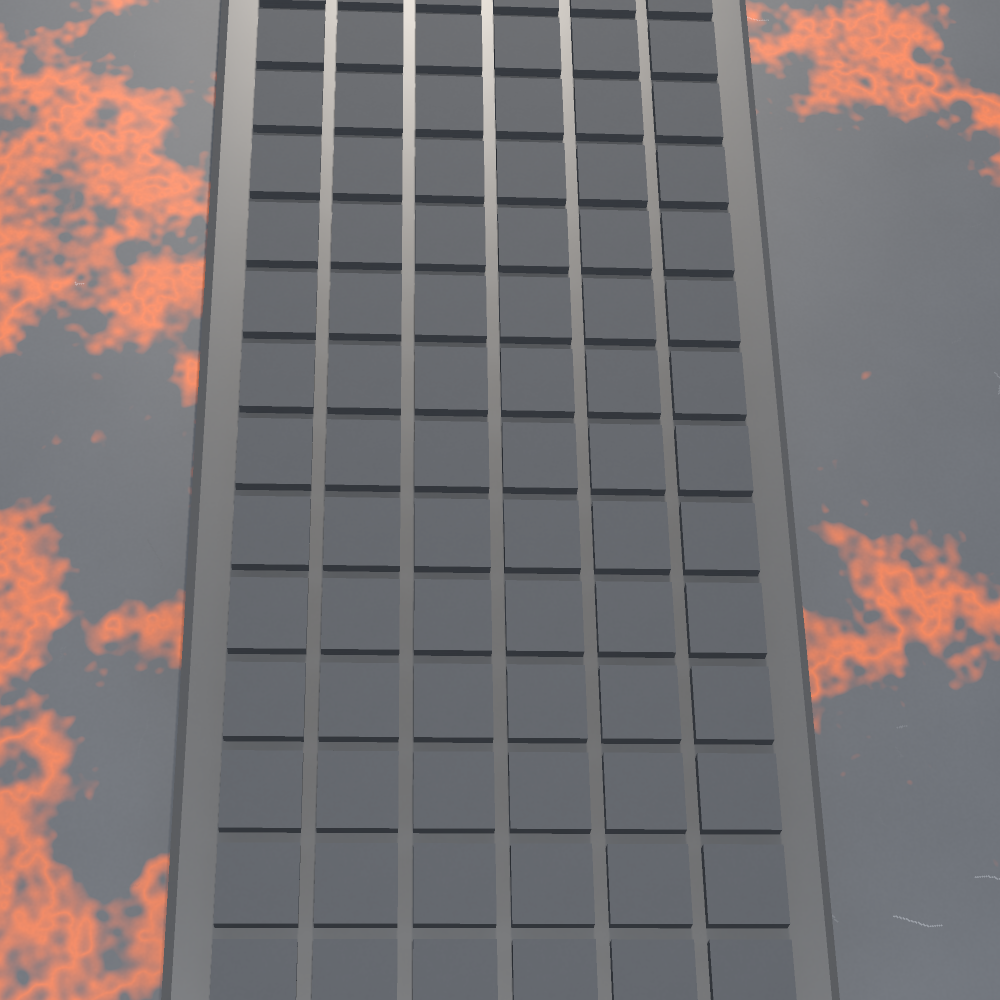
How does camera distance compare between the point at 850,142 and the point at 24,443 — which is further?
the point at 850,142

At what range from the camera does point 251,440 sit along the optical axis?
1.427 feet

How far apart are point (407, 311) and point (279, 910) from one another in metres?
0.141

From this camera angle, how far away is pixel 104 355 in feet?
1.516

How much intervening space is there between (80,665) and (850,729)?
163 millimetres

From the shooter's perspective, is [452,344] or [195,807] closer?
[195,807]

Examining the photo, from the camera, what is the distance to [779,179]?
49.7 cm

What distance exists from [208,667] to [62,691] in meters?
0.034

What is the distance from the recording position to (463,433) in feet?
1.440

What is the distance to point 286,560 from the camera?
1.385 ft

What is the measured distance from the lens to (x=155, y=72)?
0.501m

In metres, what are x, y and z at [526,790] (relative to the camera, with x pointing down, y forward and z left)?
(0.058, 0.402, -0.005)

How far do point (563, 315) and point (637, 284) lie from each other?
0.019 m

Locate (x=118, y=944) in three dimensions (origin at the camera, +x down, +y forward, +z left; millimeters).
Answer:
(88, 400, 75)

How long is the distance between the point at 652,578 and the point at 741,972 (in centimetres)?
8.6

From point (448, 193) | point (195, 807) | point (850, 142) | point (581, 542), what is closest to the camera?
point (195, 807)

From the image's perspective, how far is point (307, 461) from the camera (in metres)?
0.433

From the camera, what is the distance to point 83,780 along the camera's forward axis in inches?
16.34

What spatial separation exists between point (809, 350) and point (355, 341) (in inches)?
4.22

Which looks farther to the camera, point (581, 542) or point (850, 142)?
point (850, 142)

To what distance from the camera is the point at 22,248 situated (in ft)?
1.556

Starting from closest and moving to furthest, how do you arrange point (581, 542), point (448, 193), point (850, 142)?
point (581, 542) → point (448, 193) → point (850, 142)

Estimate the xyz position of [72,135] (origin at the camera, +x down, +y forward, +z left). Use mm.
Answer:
(-88, 490, 103)
